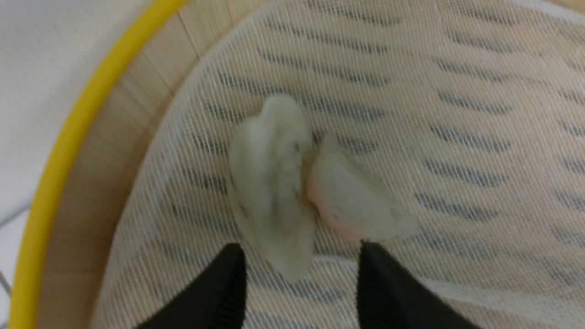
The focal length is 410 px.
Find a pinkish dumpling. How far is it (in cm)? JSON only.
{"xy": [356, 196], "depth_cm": 14.4}
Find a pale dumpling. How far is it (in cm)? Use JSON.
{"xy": [274, 183], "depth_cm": 14.4}
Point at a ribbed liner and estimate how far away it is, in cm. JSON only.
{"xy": [461, 141], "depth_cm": 15.5}
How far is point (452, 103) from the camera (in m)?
0.158
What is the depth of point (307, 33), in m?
0.163
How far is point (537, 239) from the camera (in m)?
0.146
